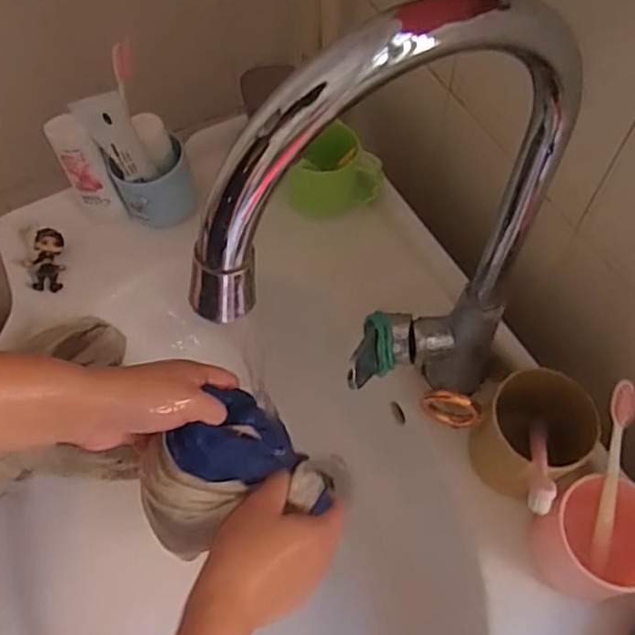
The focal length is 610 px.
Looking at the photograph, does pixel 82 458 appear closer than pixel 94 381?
No

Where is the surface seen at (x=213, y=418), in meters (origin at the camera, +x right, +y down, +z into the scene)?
(-0.075, 0.073, 0.444)

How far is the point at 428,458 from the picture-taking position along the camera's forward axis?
0.639m

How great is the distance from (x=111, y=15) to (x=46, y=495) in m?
0.614

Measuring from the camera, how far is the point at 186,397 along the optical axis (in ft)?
1.405

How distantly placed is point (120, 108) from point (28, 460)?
318 millimetres

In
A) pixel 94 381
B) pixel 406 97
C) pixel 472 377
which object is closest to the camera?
pixel 94 381

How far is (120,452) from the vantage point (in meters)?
0.590

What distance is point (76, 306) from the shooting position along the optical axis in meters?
0.638

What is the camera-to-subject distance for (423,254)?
62.3 centimetres

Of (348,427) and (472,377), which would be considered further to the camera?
(348,427)

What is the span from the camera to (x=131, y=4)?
0.794 metres

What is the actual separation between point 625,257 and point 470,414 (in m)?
0.179

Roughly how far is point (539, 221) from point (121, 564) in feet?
1.572

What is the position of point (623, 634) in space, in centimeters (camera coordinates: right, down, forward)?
(22.6, 23.3, 45.3)

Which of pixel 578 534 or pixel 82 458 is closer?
pixel 578 534

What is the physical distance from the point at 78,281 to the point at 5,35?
384mm

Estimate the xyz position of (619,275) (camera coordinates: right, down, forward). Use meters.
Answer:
(0.248, -0.035, 0.495)

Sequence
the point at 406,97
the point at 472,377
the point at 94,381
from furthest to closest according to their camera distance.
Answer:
the point at 406,97
the point at 472,377
the point at 94,381

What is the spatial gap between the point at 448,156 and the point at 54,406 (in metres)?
0.488

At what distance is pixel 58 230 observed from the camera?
67.0 cm

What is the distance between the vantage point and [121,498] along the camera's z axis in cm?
58.0

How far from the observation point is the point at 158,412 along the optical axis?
41.6 centimetres
